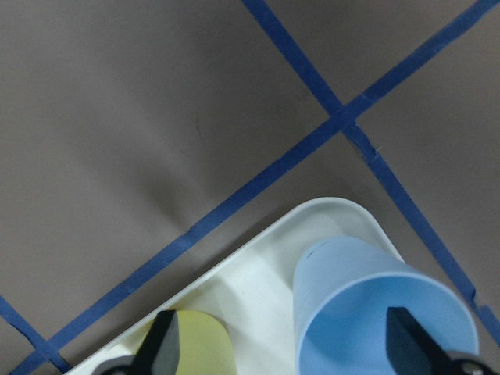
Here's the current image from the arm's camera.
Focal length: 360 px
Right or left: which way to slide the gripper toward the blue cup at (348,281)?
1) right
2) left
1) right

